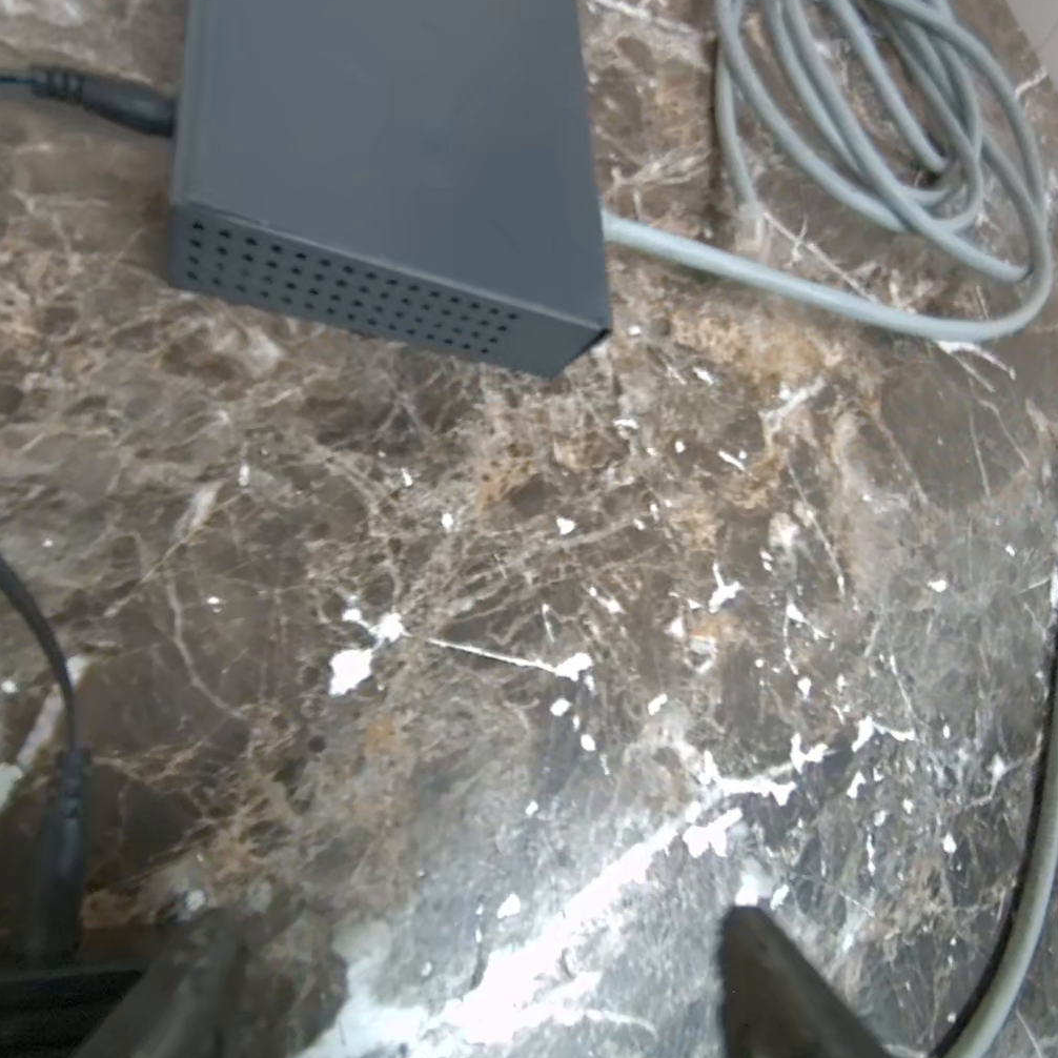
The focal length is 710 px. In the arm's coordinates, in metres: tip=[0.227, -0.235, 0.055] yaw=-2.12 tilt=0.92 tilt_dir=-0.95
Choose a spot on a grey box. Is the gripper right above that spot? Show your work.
Grey box: pixel (385, 199)
Going straight down, the gripper lands at: (355, 919)
Offset right in the picture ≈ -0.010 m (measured in the arm's xy plane; from this camera angle, the point appears right of the landing spot)
Offset up in the picture ≈ 0.133 m
Picture right, in the arm's axes = (cos(yaw), sin(yaw)) = (cos(-2.12), sin(-2.12)) = (-0.522, -0.853)
Picture up, in the arm's axes = (-sin(yaw), cos(yaw)) = (0.853, -0.522)
Move = offset right × picture right + offset up × picture up = -0.010 × (-0.522, -0.853) + 0.133 × (0.853, -0.522) = (0.119, -0.061) m
Goal = tip + move = (0.227, -0.235) + (0.119, -0.061) = (0.346, -0.296) m
Distance to move = √(0.119² + (-0.061)²) = 0.134 m
Lined up (within 0.02 m)? 0.134 ≥ 0.02, so no
